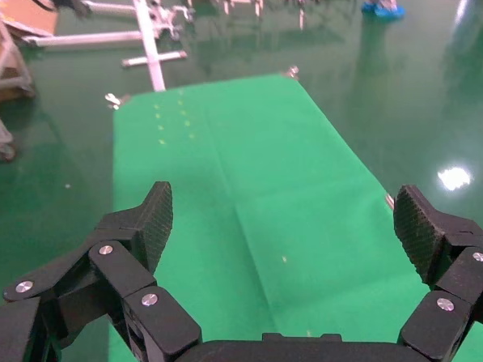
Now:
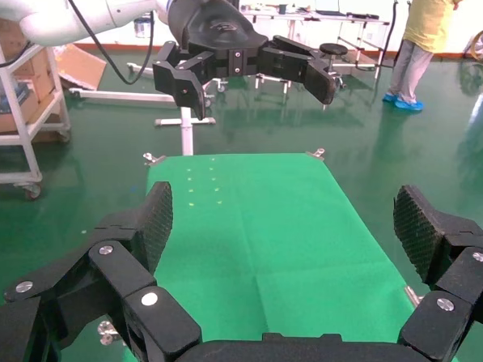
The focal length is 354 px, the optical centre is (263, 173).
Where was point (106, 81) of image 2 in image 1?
[63, 25]
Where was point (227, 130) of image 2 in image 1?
[203, 64]
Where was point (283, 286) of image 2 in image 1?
[263, 211]
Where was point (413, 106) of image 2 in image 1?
[394, 13]
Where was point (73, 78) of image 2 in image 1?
[24, 26]
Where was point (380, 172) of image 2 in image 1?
[363, 88]
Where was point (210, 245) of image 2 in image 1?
[186, 181]
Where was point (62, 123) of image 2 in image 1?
[21, 77]
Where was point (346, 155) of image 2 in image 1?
[327, 73]
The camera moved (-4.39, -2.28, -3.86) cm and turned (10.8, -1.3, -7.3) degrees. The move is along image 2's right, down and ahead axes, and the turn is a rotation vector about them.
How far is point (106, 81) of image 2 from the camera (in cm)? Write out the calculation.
In image 1: (63, 25)
Lens distortion: small
With the camera's turn undone = (63, 25) rotated by (-10.8, 1.3, 7.3) degrees = (100, 78)
Shift in x = 100 - 106 = -6 px, too small to triangulate
Depth ~ 340.2 cm
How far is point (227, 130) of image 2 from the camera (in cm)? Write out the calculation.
In image 1: (203, 64)
Lens distortion: small
With the camera's turn undone = (203, 64) rotated by (-10.8, 1.3, 7.3) degrees = (223, 128)
Shift in x = 223 - 227 = -4 px, too small to triangulate
Depth ~ 294.4 cm
